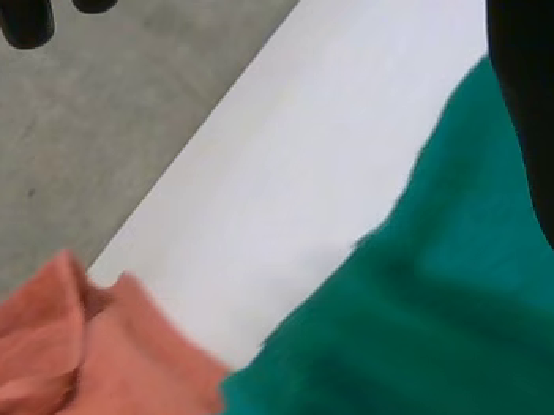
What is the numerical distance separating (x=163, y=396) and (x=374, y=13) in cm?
36.8

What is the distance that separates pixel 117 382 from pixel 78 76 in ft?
1.373

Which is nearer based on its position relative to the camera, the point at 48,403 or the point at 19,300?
the point at 48,403

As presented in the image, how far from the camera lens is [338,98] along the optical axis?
46.8cm

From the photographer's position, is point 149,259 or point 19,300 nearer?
point 19,300

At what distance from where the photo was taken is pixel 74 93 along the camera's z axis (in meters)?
0.643

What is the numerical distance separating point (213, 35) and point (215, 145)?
6.30 inches

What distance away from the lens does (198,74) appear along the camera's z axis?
0.700 meters

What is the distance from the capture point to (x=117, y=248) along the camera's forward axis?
64.0cm

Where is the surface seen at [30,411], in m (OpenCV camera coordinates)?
(-0.135, 0.112, 0.324)

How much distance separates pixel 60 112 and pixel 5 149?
69mm

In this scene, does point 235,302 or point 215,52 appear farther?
point 215,52

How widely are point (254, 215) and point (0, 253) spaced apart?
33.8 cm

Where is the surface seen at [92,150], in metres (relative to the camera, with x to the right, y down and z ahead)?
(-0.201, -0.062, 0.659)

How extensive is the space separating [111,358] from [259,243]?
4.81 inches

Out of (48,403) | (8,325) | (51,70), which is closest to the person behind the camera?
(48,403)

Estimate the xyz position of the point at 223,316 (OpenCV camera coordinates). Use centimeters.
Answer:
(-3.4, 6.8, 38.1)

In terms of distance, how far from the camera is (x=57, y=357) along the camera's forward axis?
369mm

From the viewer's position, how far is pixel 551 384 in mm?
213

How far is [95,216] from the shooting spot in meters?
0.671

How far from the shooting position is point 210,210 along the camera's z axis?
1.677 feet

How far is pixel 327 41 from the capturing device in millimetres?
570

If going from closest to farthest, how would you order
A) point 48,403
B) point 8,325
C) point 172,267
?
point 48,403
point 8,325
point 172,267
